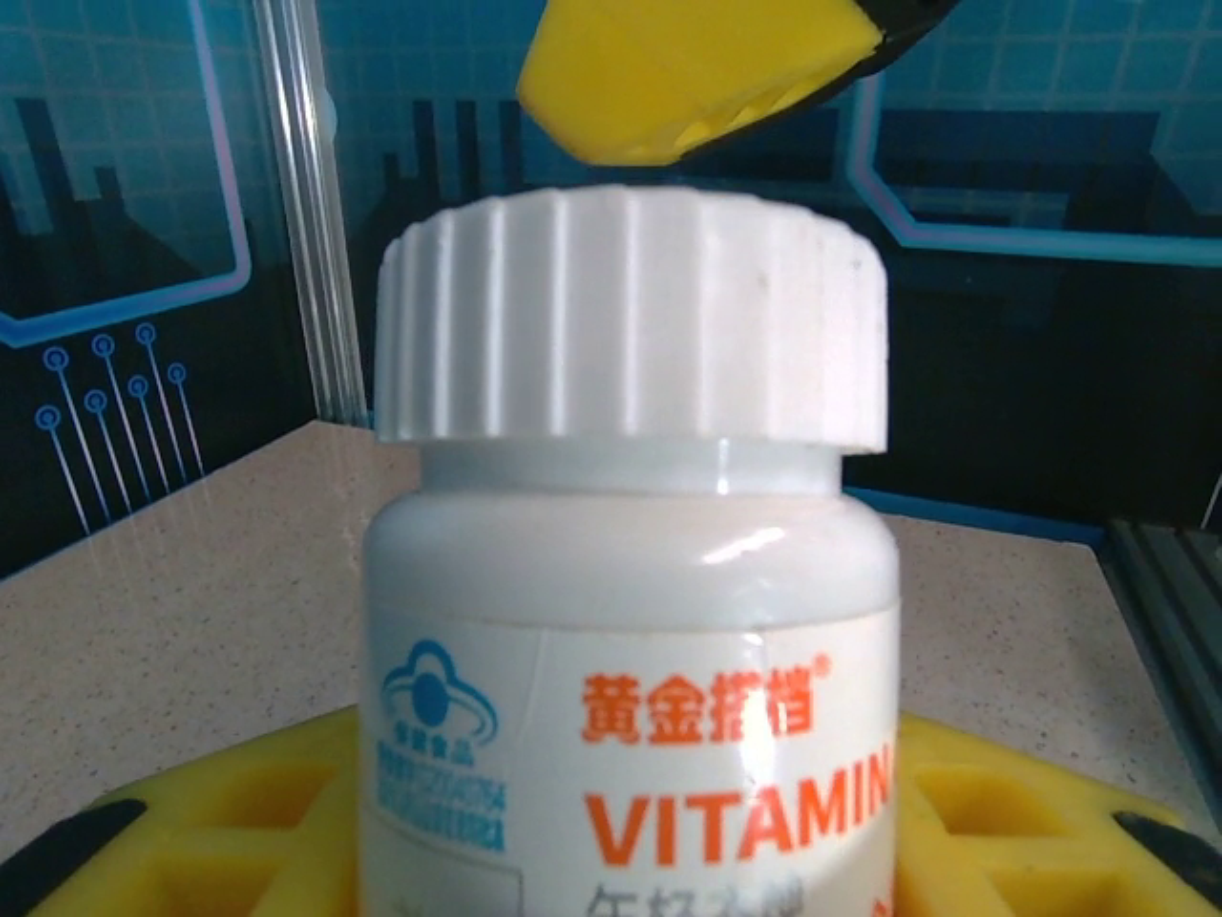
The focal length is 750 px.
The white ribbed cap width? Answer in a sentence. A grasp on the white ribbed cap requires a jaw opening of about 16 mm.
How long does the white ribbed cap measure from end to end? Answer in a sentence. In the real world, the longest dimension of the white ribbed cap is about 39 mm.
Need depth of the white ribbed cap from the camera. Answer in a sentence. The image puts the white ribbed cap at a depth of 47 mm.
Depth reading at the white bottle? Answer in a sentence. Measured from the camera, the white bottle is 46 mm away.
